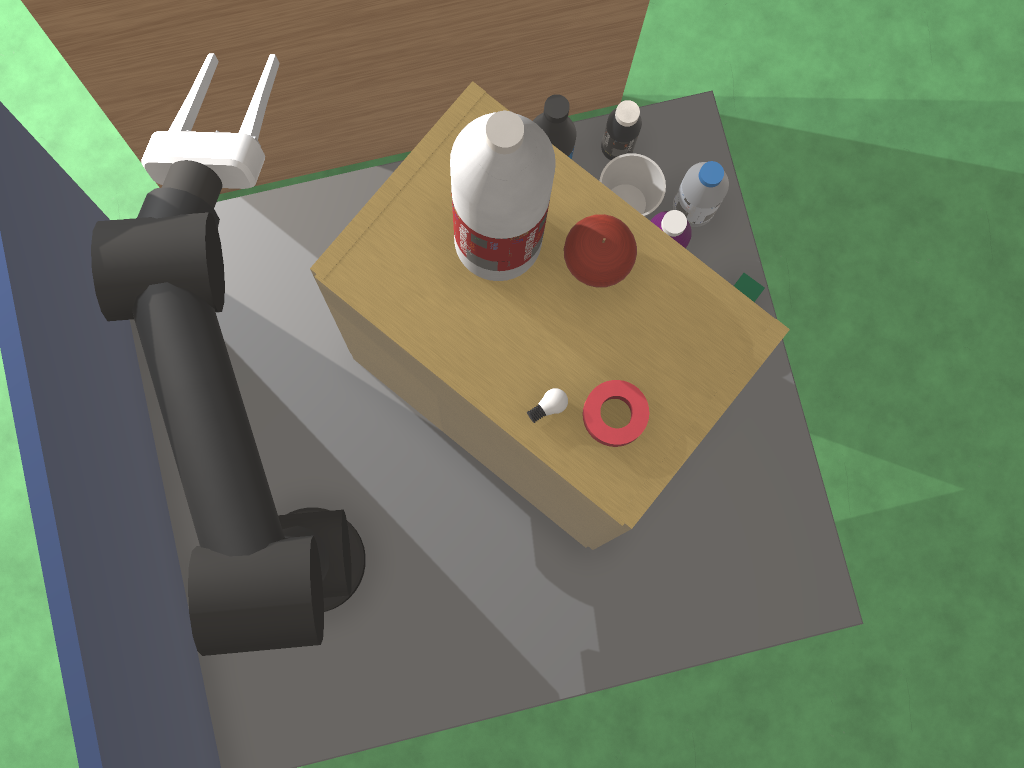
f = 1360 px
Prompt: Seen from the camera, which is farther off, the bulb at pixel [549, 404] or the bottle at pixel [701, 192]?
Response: The bottle.

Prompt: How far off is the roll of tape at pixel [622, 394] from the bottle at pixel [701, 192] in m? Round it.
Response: 0.5 m.

